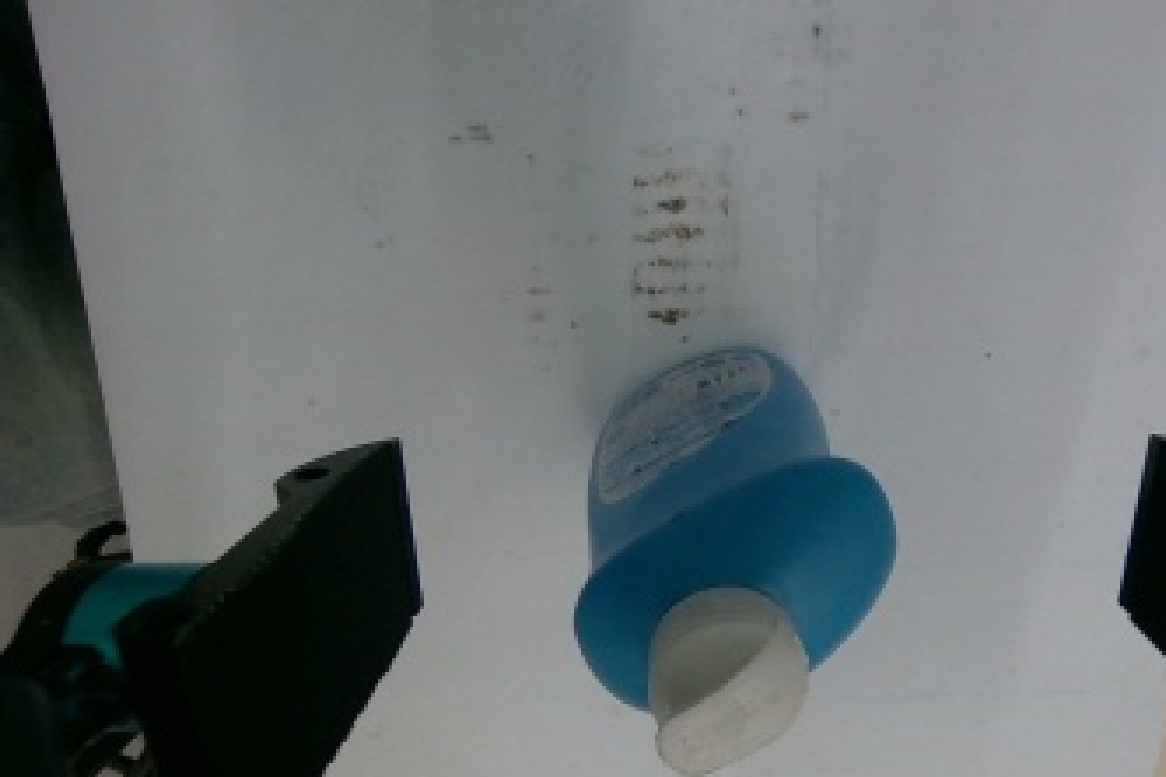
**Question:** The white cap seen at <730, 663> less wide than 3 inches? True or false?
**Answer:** True

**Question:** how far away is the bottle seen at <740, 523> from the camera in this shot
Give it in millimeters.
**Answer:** 174 millimeters

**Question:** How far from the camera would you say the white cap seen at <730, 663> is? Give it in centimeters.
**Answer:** 14.8 centimeters

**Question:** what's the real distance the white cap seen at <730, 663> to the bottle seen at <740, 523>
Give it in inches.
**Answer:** 1.4 inches

